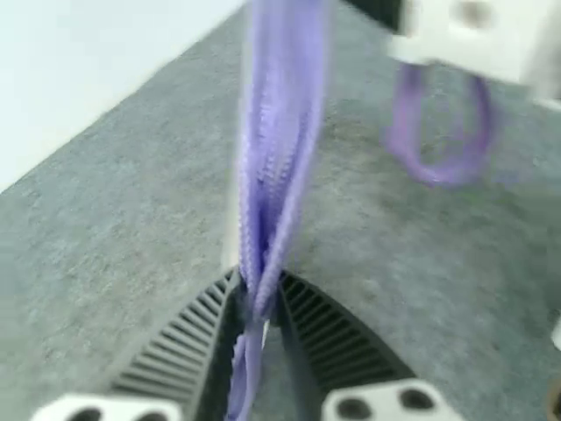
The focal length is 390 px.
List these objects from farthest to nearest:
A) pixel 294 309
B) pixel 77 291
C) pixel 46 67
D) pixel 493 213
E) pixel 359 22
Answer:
1. pixel 359 22
2. pixel 46 67
3. pixel 77 291
4. pixel 493 213
5. pixel 294 309

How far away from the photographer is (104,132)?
0.462 metres

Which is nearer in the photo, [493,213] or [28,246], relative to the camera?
[493,213]

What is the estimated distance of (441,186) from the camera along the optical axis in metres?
0.315

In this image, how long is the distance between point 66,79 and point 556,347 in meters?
0.509

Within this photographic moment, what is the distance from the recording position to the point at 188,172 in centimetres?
38.9

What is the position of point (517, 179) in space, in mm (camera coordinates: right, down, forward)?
(182, -25, 303)

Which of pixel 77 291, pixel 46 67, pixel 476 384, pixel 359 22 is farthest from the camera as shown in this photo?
pixel 359 22

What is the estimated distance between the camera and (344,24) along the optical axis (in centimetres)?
48.4

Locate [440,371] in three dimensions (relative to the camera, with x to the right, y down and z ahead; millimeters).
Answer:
(96, 95, 237)

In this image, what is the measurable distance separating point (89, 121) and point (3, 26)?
12.8 cm

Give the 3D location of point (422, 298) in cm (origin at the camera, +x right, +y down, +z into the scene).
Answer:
(9.6, 5.8, 26.5)

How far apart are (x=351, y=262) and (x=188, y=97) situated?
0.958ft

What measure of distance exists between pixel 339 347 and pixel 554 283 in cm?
22.9

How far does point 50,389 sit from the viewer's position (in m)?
0.282

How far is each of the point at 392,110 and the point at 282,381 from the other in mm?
262

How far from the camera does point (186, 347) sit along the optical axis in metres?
0.090

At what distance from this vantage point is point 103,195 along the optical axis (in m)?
0.396

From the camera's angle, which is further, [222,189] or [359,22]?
[359,22]

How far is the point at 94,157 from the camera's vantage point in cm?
43.7

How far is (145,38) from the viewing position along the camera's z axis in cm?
50.0

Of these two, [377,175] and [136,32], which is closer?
[377,175]

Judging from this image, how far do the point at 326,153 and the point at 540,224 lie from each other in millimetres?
175
